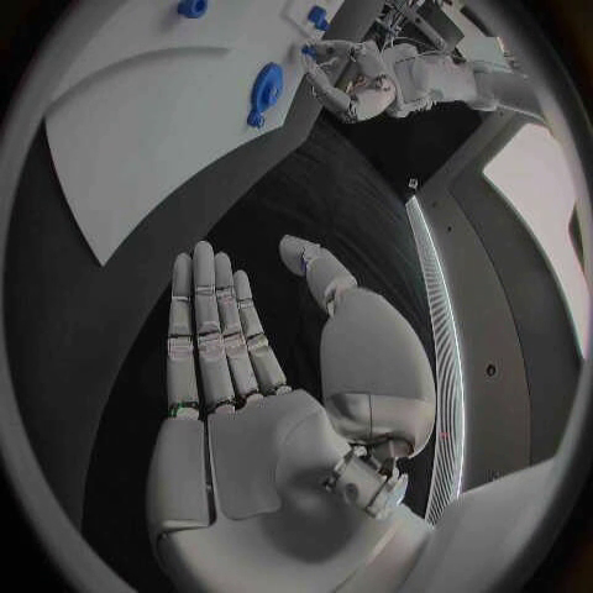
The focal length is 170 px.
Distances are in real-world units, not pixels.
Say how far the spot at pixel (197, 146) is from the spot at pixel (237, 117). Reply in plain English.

It comes to 7 cm.

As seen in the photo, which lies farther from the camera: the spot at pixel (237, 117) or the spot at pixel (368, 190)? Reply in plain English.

The spot at pixel (368, 190), by depth.

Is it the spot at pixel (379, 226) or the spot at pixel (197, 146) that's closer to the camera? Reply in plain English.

I'd say the spot at pixel (197, 146).

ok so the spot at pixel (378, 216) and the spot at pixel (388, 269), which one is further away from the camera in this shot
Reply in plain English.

The spot at pixel (378, 216) is deeper.

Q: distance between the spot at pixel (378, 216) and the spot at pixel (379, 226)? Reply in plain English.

roughly 16 cm

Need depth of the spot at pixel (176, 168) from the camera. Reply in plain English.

Roughly 12 cm.

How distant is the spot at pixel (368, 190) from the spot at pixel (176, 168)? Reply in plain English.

Straight line: 213 cm.

